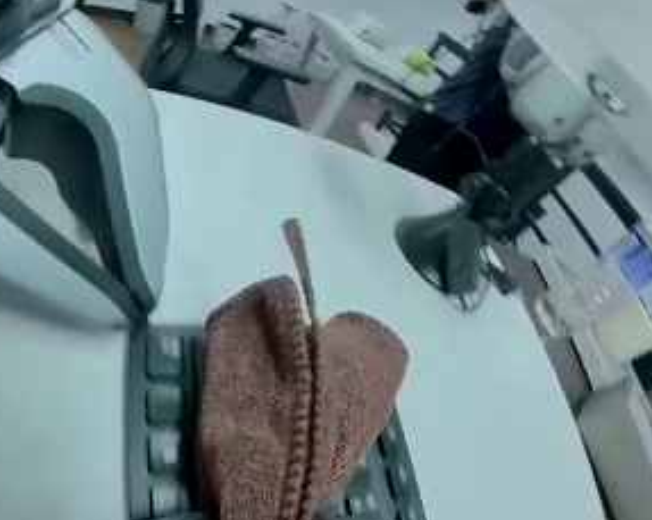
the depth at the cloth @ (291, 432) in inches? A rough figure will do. 3 in
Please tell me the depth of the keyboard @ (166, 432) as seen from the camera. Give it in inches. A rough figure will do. 4 in
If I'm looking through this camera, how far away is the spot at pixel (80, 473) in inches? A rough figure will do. 4 in
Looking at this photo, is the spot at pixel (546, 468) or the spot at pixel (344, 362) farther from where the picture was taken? the spot at pixel (546, 468)
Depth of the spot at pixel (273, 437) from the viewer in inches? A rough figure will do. 3 in
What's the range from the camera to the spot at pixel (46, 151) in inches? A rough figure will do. 4 in
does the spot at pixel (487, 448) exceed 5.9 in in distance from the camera yes
